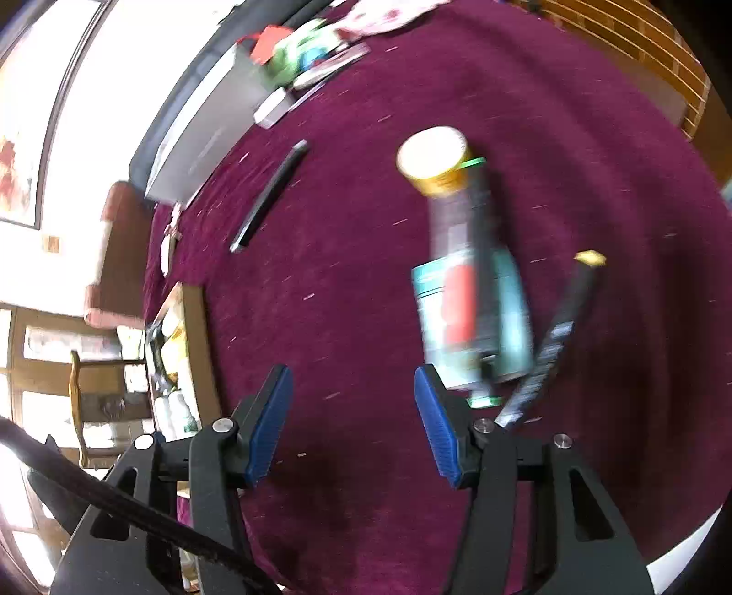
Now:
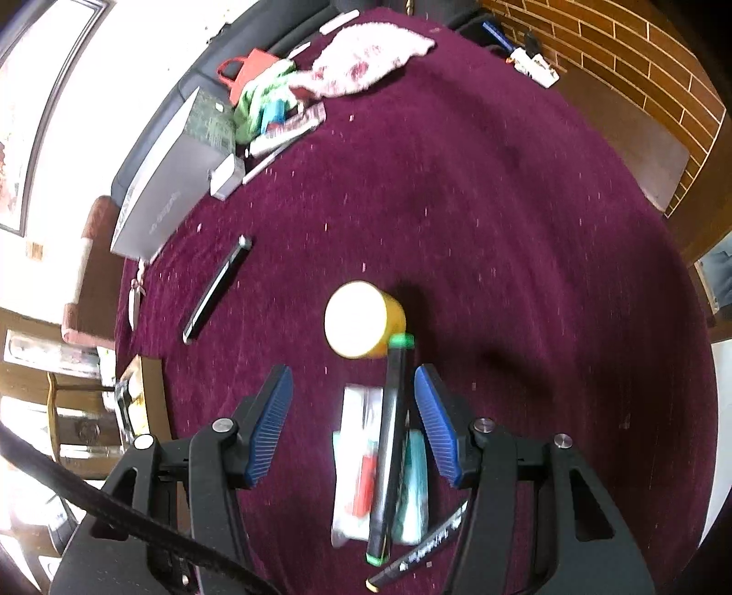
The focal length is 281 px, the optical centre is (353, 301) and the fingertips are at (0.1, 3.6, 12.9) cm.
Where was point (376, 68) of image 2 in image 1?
[409, 12]
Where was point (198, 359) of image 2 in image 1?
[248, 265]
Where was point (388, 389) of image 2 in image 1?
[474, 205]
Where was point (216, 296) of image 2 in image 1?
[271, 199]
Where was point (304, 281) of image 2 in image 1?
[367, 161]
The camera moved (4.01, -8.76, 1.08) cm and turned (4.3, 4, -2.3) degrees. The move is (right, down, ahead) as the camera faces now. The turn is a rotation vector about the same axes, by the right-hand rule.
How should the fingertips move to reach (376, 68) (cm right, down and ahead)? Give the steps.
In image 1: (409, 12)
Lens distortion: too large to triangulate
Depth ≈ 20.0 cm
Right of the camera ≈ 2.1 cm
Down from the camera ≈ -22.3 cm
From the fingertips = (right, down, depth) - fingertips = (2.1, -22.3, 20.0) - (0.1, 3.6, 12.9) = (2.0, -25.9, 7.1) cm
Between the fingers? no
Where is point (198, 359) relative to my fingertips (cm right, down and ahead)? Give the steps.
In image 1: (248, 265)
Lens distortion: too large to triangulate
Depth ≈ 27.9 cm
Right of the camera ≈ -17.7 cm
Down from the camera ≈ 6.6 cm
From the fingertips = (right, down, depth) - fingertips = (-17.7, 6.6, 27.9) - (0.1, 3.6, 12.9) = (-17.8, 3.0, 15.0) cm
Between the fingers? no
